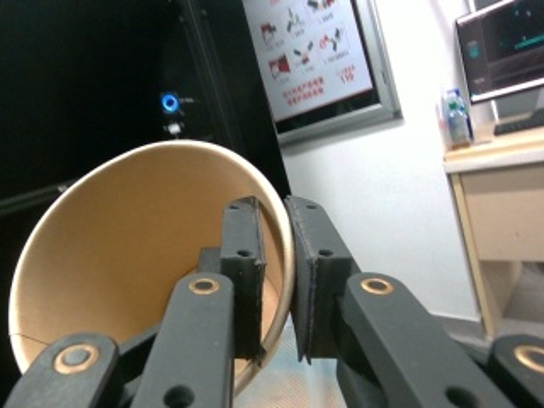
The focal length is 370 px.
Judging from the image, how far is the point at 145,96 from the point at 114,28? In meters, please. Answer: 0.26
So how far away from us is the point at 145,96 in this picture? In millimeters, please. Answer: 1389
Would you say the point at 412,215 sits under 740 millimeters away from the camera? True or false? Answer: False.
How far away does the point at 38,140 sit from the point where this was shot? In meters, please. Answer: 1.11
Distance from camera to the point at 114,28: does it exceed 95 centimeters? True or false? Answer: True.
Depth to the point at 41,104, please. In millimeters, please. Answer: 1120
